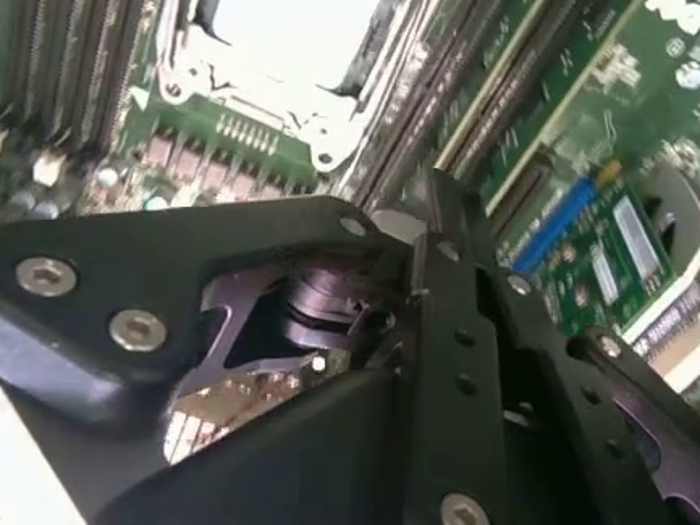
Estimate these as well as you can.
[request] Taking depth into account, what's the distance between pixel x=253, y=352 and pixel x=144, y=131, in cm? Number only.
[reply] 15.0
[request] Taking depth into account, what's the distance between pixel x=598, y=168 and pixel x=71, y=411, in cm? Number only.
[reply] 19.2
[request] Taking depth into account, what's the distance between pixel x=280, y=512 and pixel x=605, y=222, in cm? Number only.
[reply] 16.4
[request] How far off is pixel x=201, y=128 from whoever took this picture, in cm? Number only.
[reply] 22.7
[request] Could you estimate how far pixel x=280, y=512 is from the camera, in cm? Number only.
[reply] 6.7
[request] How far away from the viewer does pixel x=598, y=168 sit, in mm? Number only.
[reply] 218
